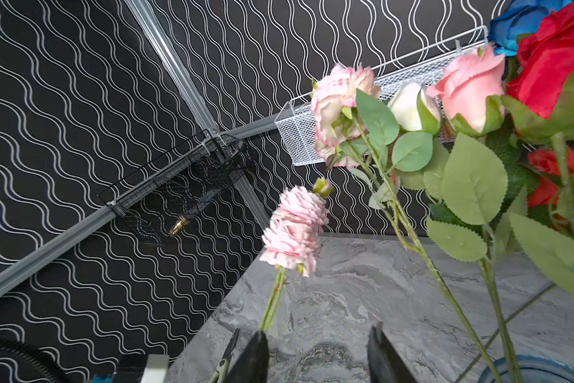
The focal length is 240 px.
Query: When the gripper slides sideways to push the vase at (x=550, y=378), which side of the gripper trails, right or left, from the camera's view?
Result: Left
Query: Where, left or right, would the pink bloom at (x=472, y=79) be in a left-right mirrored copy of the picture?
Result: Left
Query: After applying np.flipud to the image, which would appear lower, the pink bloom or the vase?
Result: The pink bloom
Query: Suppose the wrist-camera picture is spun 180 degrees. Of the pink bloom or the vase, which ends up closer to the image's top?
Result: The vase
